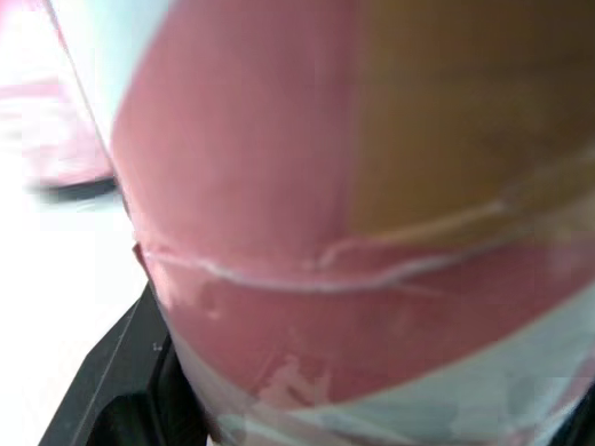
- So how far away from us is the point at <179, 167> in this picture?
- Around 5.3 cm.
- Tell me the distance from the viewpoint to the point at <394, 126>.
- Around 4.6 cm.
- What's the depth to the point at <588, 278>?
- Around 5.5 cm.
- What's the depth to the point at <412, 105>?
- Around 4.5 cm.
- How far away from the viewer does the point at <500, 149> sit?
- Around 4.6 cm.
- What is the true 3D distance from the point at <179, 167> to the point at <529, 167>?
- Around 3.9 cm.
